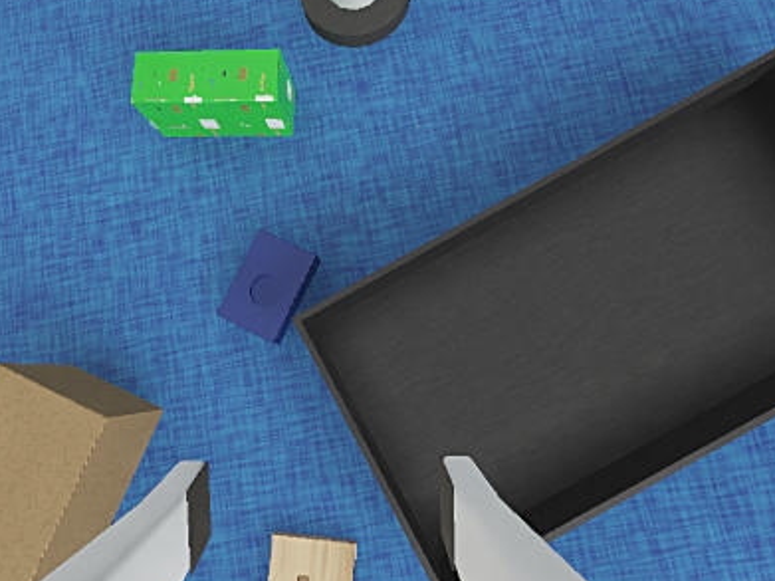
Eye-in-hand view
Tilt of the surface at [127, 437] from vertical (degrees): 0
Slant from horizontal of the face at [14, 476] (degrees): 0
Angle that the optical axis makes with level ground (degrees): 82
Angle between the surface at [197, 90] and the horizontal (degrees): 1
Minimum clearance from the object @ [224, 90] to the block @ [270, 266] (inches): 3.3
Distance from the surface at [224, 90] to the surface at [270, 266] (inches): 5.1
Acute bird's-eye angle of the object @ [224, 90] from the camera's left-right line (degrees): 1
